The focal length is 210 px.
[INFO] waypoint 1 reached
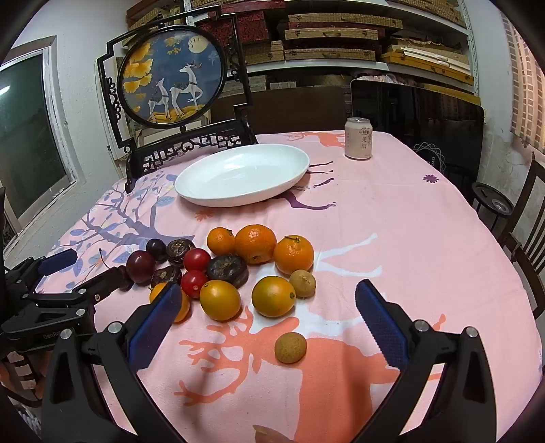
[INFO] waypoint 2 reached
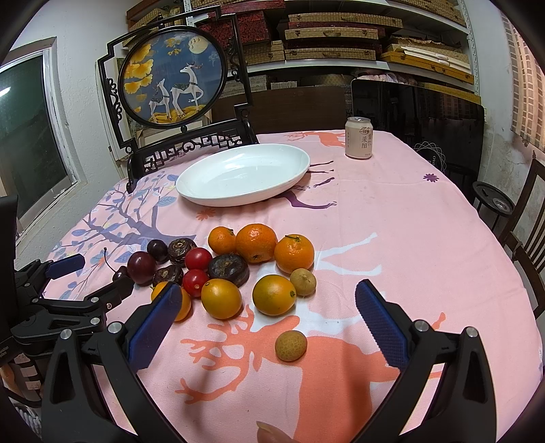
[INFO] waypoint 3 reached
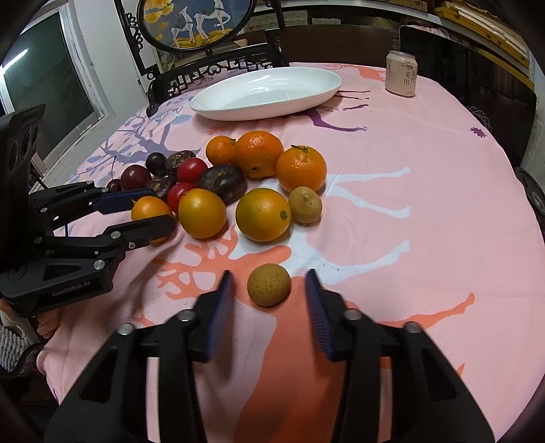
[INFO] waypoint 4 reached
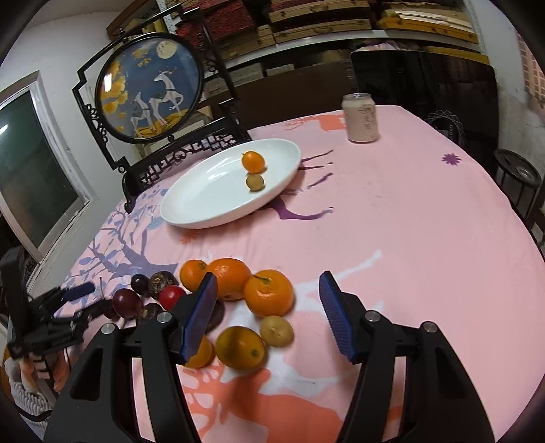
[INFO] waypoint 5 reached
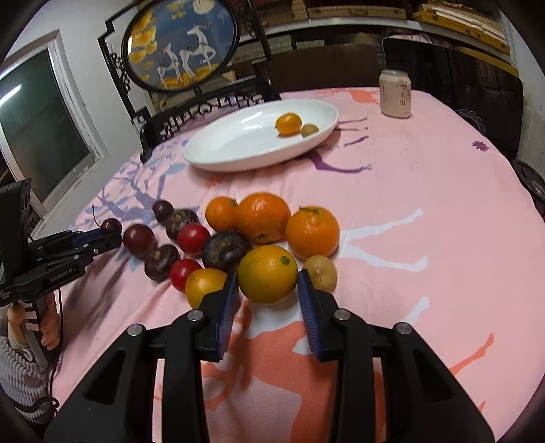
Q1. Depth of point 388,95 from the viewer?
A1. 28.4 cm

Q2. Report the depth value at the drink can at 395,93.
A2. 27.2 cm

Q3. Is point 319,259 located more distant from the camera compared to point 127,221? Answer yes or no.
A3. no

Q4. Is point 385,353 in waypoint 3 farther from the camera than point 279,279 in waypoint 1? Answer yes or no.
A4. no

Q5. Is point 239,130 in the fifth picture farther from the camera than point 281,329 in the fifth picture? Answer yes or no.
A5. yes

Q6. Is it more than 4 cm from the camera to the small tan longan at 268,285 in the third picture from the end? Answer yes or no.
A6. yes

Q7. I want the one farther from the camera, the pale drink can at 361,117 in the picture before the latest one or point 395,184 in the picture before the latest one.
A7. the pale drink can at 361,117 in the picture before the latest one

